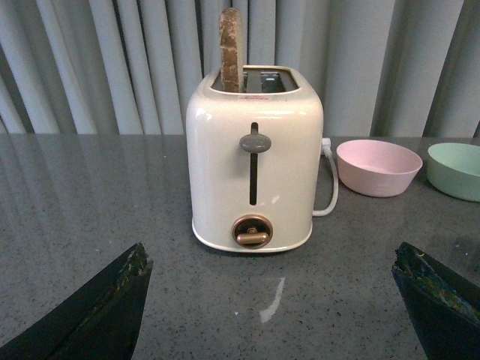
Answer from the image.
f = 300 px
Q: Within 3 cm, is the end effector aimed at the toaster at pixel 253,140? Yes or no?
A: Yes
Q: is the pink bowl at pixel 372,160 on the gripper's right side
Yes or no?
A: Yes
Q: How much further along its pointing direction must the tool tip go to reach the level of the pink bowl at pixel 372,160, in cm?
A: The forward offset of the pink bowl at pixel 372,160 from the gripper's fingertips along the approach axis is 36.2 cm.
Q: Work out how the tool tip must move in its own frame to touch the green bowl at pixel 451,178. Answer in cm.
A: Using the gripper's own axes, the move from the fingertips to the green bowl at pixel 451,178 is 28.5 cm right, 12.9 cm down and 28.3 cm forward.
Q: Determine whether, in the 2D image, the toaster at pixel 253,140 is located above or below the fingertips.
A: In the 2D image, the toaster at pixel 253,140 is above the fingertips.
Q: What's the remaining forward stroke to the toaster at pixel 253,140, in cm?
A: The gripper's remaining advance to be level with the toaster at pixel 253,140 is 14.0 cm.
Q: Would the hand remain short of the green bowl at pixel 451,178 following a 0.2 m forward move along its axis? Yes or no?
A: Yes
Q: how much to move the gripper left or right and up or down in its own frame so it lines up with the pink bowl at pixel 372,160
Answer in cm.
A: To line the gripper up with the pink bowl at pixel 372,160 in its own frame, it should move 20.8 cm right and 14.1 cm down.
